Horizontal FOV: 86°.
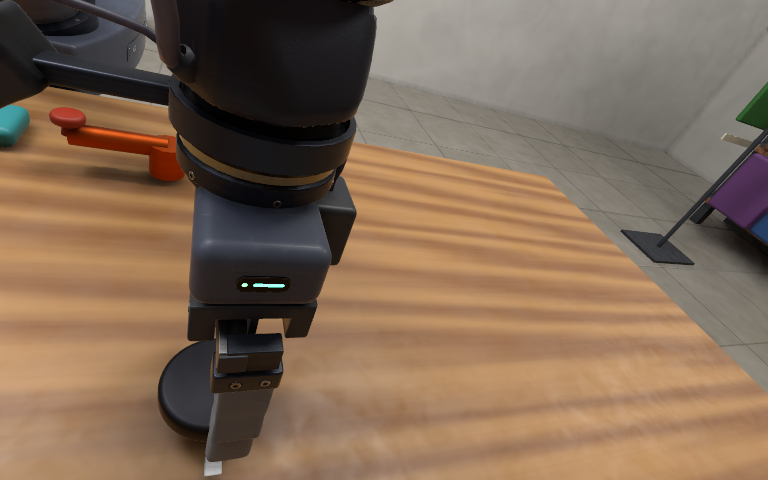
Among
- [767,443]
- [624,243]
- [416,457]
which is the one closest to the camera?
[416,457]

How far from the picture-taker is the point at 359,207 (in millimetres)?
539

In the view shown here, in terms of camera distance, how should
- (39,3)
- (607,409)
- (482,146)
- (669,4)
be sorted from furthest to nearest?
(669,4) > (482,146) > (39,3) > (607,409)

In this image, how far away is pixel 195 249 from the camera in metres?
0.133

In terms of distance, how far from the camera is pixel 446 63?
3892 millimetres

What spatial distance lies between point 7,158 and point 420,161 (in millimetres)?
536

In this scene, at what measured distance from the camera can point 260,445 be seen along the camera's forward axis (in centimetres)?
27.4

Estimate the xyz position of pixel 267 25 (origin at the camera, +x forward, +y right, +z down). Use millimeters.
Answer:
(119, -34, -62)

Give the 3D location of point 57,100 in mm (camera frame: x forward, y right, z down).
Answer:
(499, -395, -169)

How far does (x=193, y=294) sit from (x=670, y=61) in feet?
19.391

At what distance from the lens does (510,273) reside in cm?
53.7

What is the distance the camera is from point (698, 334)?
577mm

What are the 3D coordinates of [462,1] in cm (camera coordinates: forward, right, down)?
(356.1, 67.7, -205.7)

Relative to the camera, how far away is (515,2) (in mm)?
3697

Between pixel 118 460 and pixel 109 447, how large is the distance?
10 mm

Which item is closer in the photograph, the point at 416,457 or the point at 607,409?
the point at 416,457

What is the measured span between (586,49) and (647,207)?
1815 mm

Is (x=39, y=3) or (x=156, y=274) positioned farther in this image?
(x=39, y=3)

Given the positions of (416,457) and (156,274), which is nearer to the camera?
(416,457)

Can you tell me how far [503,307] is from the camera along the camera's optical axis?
1.564 feet

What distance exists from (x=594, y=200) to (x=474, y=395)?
3.292 metres

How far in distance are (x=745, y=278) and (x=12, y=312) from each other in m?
3.986

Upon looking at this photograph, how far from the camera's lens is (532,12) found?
12.475 feet
